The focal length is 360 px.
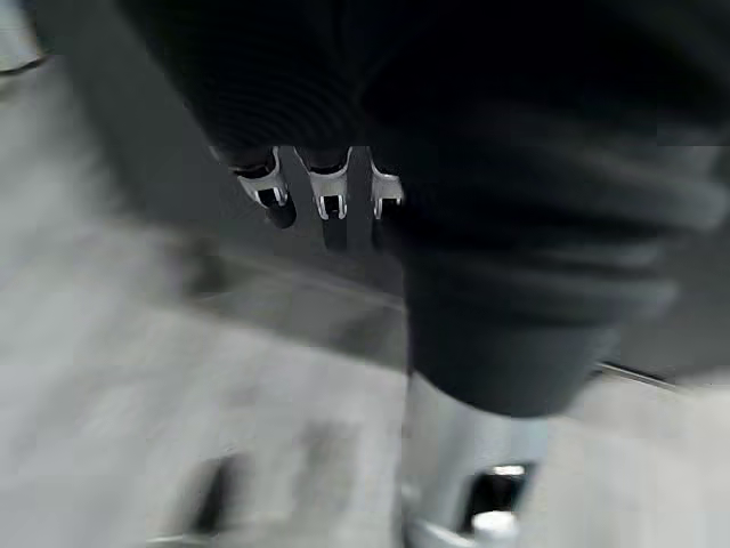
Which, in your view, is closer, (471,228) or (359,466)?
(471,228)

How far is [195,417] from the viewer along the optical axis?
1.774 feet

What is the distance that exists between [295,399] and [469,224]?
0.559 metres

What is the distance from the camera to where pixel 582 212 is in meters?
0.063

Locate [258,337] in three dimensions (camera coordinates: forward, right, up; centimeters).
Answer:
(60.4, -19.2, -7.1)

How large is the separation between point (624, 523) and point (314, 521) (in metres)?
0.556

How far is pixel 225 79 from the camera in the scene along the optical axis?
0.069m

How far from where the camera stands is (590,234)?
0.219ft

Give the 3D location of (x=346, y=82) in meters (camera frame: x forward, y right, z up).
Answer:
(0.063, -0.004, 0.038)

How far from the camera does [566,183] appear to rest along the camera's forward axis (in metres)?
0.060

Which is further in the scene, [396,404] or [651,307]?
[396,404]

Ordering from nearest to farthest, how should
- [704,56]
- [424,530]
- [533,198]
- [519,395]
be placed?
[704,56], [533,198], [519,395], [424,530]

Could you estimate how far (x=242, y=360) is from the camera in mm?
585

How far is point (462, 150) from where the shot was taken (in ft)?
0.205

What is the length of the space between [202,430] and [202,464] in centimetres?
4.6

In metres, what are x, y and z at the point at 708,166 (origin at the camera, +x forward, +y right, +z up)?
(0.061, 0.059, 0.023)

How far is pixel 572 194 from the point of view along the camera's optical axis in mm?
61

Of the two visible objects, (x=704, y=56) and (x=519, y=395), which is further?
(x=519, y=395)

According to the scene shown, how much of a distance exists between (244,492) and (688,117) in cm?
60.8

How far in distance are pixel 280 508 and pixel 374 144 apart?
0.580 metres

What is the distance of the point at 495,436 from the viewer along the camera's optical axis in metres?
0.108

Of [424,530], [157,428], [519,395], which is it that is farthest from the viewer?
[157,428]

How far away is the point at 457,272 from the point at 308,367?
0.554 m
